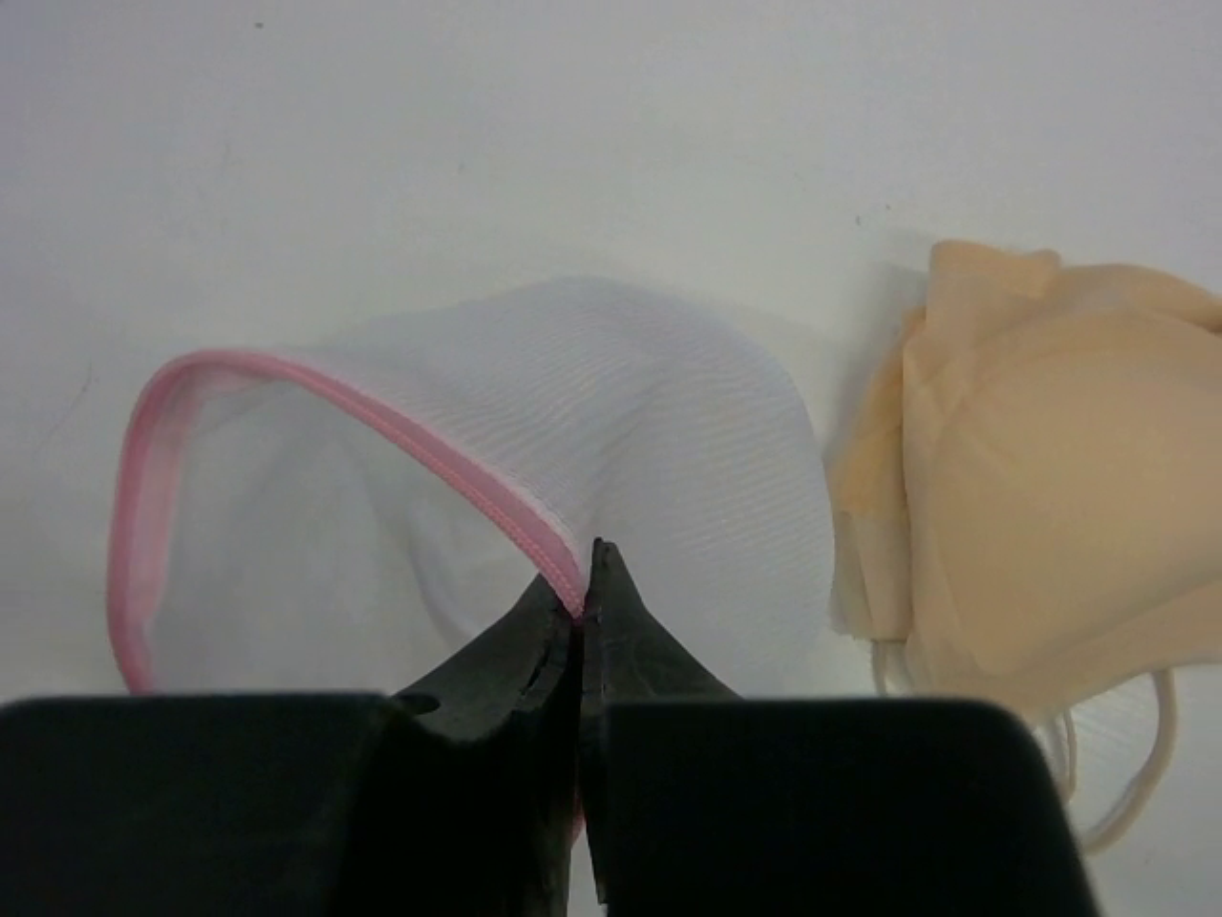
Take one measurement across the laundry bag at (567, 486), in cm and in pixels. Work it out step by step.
Physical span ≈ 30.4 cm
Endpoints: (119, 483), (824, 488)
Span in pixels = √((824 − 119)² + (488 − 483)²) = 705 px
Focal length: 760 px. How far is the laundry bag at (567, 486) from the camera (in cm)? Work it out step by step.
Depth = focal length × physical span / span in pixels = 760 × 30.4 / 705 = 32.8 cm
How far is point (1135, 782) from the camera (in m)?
0.284
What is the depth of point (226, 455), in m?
0.332
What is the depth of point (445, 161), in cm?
35.3
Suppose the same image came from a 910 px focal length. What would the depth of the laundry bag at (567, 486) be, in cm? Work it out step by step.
Depth = focal length × physical span / span in pixels = 910 × 30.4 / 705 = 39.2 cm
